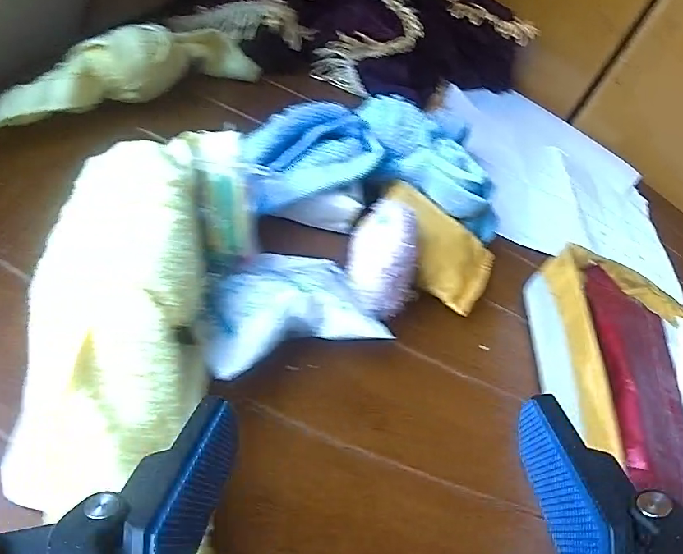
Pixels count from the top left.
Camera-to-surface at (x=14, y=471) range? (in millimeters) -> around 135 mm
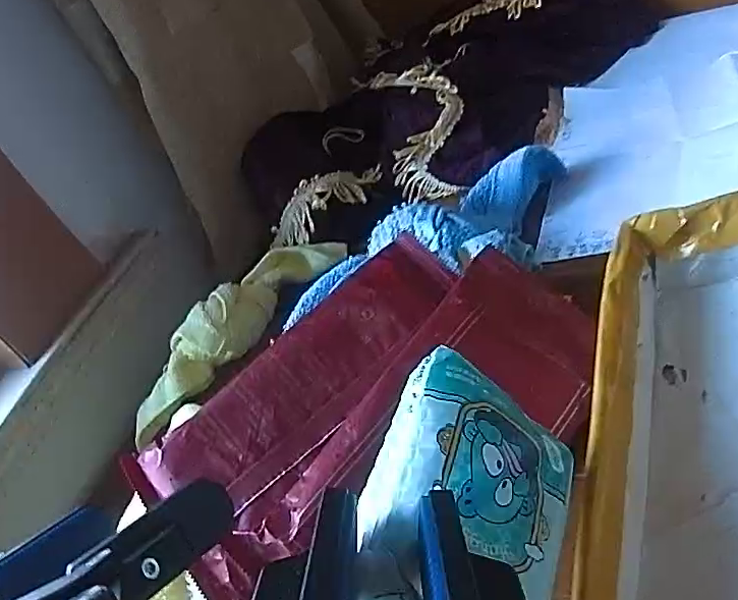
Camera-to-surface at (x=70, y=13) range? (in millimeters) -> around 439 mm
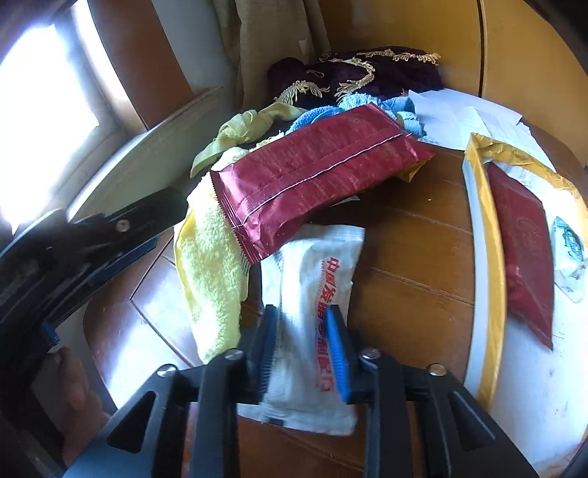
Camera-to-surface at (x=135, y=218) range? (in millimeters) -> around 73 mm
